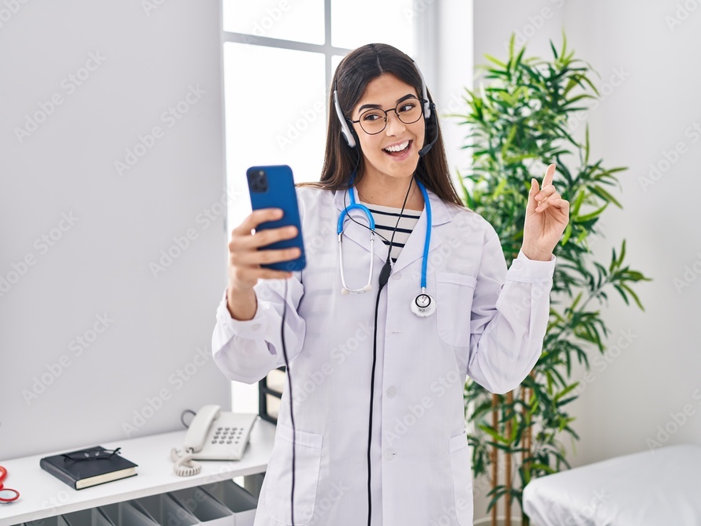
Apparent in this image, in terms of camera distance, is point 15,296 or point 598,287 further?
point 598,287

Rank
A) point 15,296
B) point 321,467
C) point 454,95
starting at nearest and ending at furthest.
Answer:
point 321,467
point 15,296
point 454,95

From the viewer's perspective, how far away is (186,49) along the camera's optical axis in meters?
2.09

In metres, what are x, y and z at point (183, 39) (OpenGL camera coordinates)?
(-0.55, 0.74, -2.08)

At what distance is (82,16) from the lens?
6.28 ft

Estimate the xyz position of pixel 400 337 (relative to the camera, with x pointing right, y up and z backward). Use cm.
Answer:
(10, -14, -119)

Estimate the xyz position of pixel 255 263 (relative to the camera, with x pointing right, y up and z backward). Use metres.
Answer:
(-0.14, 0.00, -0.92)

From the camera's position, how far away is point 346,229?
4.11ft

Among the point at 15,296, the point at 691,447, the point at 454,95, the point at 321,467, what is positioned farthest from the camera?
the point at 454,95

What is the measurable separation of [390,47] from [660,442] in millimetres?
1957

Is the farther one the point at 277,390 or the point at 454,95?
the point at 454,95

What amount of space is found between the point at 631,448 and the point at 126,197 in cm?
216

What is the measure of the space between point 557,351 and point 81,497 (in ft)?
5.32

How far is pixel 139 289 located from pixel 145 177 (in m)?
0.36

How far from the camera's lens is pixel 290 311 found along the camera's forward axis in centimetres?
116

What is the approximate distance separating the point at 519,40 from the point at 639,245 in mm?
1009

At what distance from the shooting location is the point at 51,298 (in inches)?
75.0

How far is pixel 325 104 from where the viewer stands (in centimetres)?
251

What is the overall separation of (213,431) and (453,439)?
93 centimetres

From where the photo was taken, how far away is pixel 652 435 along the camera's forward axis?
2.43 metres

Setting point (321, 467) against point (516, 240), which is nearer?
point (321, 467)

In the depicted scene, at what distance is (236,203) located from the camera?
7.54 feet

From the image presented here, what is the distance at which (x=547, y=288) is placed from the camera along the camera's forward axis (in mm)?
1154
